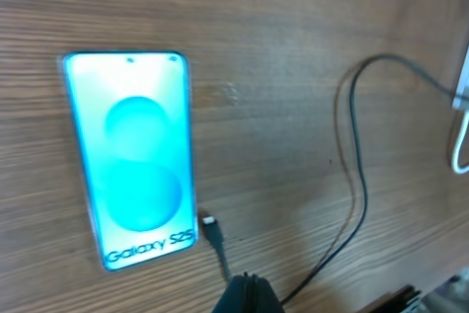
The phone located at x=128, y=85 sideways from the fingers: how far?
left by 7 centimetres
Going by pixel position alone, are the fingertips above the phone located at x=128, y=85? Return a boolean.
false
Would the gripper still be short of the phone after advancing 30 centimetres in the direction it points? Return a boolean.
false
